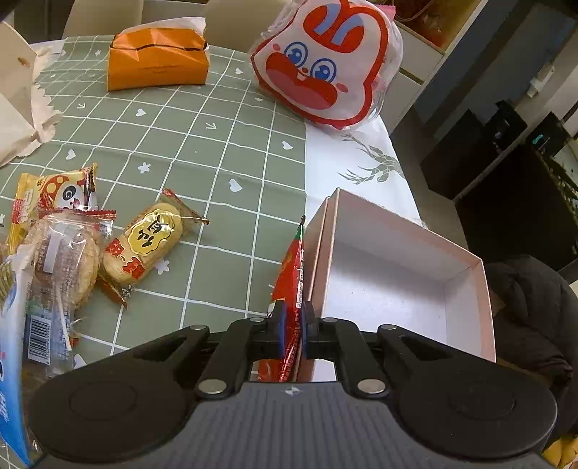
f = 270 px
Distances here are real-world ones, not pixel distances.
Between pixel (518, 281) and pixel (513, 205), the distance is 1.53 m.
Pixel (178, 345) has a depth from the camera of 0.08 m.
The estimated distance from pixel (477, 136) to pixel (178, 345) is 2.15 m.
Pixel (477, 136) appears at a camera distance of 1.50 m.
